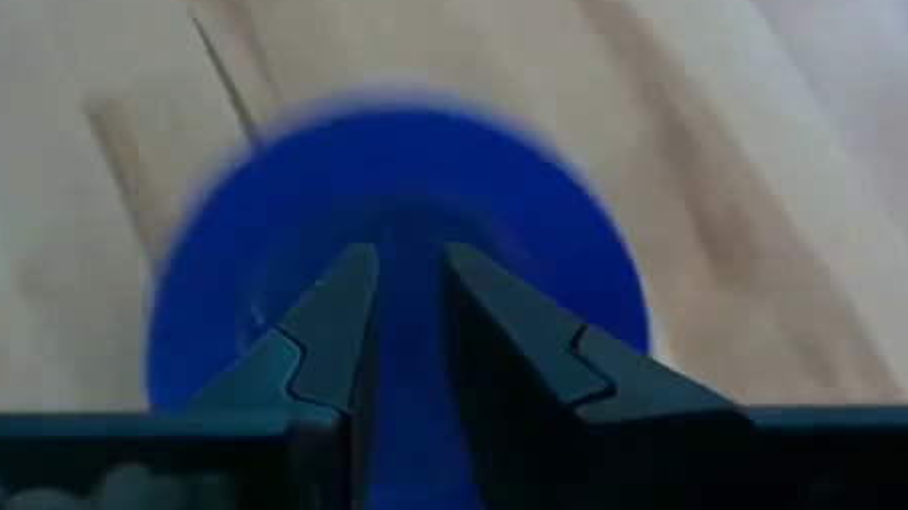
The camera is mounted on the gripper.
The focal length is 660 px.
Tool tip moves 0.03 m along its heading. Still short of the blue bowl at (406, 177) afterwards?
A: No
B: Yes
B
